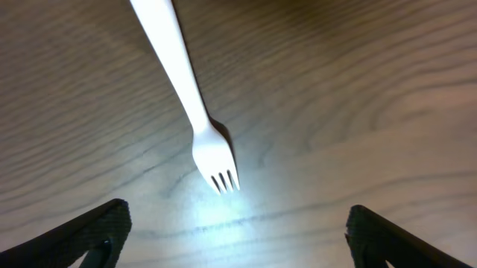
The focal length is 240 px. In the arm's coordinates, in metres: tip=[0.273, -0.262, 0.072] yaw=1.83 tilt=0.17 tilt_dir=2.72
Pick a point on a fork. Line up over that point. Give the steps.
Fork: at (212, 155)
Going straight down, the gripper lands at: (224, 149)
Gap right in the picture ~ -0.009 m
Gap up in the picture ~ -0.005 m
Picture right, in the arm's axes = (cos(yaw), sin(yaw)) = (cos(1.83), sin(1.83)) = (-0.256, 0.967)
Picture up, in the arm's axes = (-sin(yaw), cos(yaw)) = (-0.967, -0.256)
Move = gap right * picture right + gap up * picture up = -0.009 * (-0.256, 0.967) + (-0.005) * (-0.967, -0.256) = (0.007, -0.007) m
New position = tip + move = (0.273, -0.262) + (0.007, -0.007) = (0.280, -0.269) m
Distance to move = sqrt(0.007**2 + (-0.007)**2) = 0.010 m
Lined up before the move (within 0.02 m)? 0.010 < 0.02, so yes
